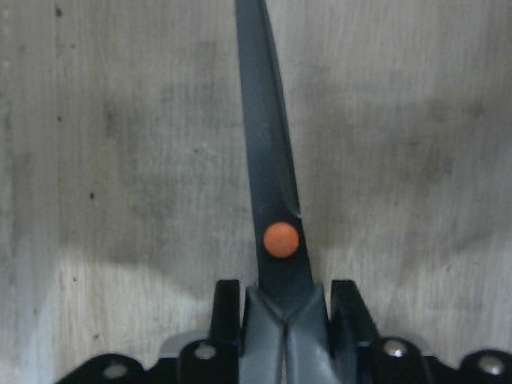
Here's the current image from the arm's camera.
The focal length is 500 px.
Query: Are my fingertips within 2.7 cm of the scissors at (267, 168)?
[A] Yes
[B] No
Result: [B]
